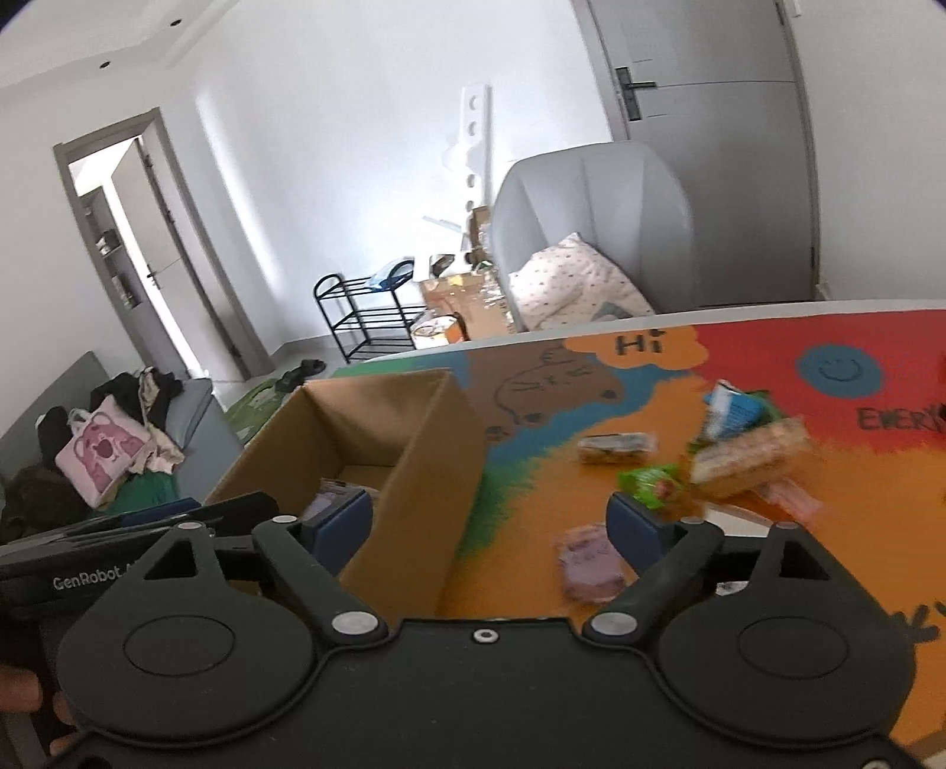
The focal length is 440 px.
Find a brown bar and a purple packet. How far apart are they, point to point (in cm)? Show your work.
Brown bar: at (615, 447), depth ≈ 32.0 cm
Purple packet: at (589, 562), depth ≈ 24.3 cm
Offset in the image plane ≈ 6.9 cm
Depth offset = 32.0 - 24.3 = 7.7 cm
Distance = sqrt(offset in the image plane^2 + depth offset^2) = sqrt(6.9^2 + 7.7^2) = 10.3 cm
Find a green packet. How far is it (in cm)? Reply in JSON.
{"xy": [654, 485], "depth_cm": 26.7}
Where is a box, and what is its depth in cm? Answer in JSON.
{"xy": [414, 450], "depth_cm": 25.4}
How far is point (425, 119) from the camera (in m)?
1.706
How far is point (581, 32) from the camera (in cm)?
128.9
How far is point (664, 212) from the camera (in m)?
0.840
